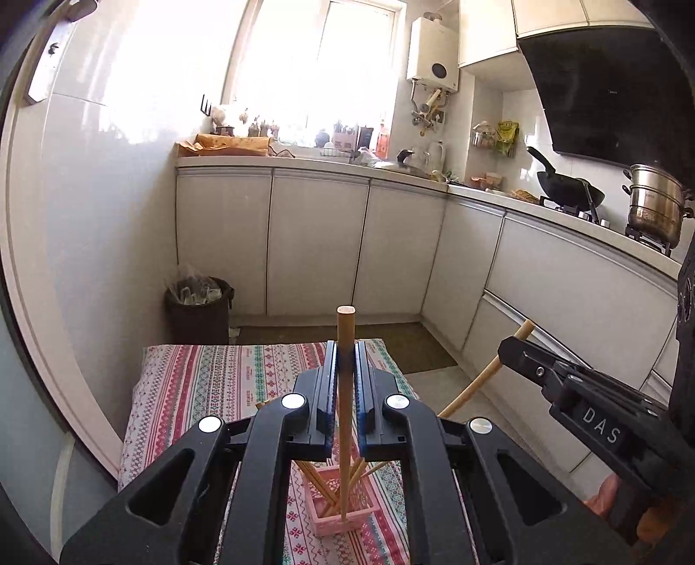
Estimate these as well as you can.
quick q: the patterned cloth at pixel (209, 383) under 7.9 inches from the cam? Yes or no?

no

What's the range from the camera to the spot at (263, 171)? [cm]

roughly 95.5 centimeters

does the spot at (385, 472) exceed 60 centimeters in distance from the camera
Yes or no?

no

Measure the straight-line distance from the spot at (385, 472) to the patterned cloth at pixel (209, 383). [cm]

roughly 39.0 centimeters

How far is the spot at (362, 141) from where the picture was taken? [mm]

roughly 1507 millimeters

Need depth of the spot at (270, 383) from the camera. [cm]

roughly 53.0 centimeters

